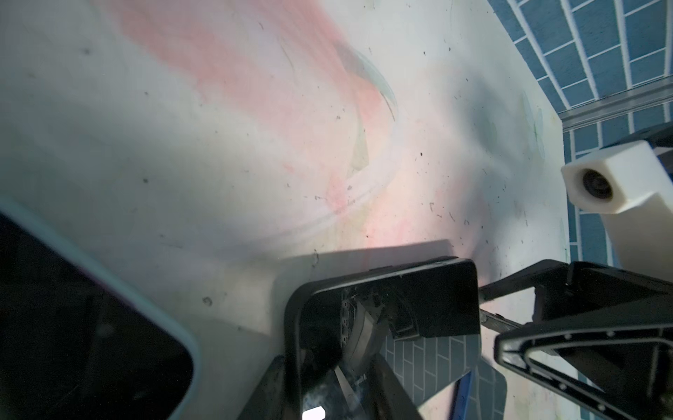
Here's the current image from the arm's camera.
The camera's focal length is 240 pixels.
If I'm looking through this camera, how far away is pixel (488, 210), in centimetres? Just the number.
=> 23.6
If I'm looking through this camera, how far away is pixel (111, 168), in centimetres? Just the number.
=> 7.0
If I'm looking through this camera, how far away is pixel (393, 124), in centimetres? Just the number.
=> 15.3
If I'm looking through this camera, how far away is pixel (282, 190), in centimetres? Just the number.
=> 10.3
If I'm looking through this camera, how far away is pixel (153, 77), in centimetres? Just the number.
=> 7.8
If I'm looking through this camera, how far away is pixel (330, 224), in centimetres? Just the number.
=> 11.7
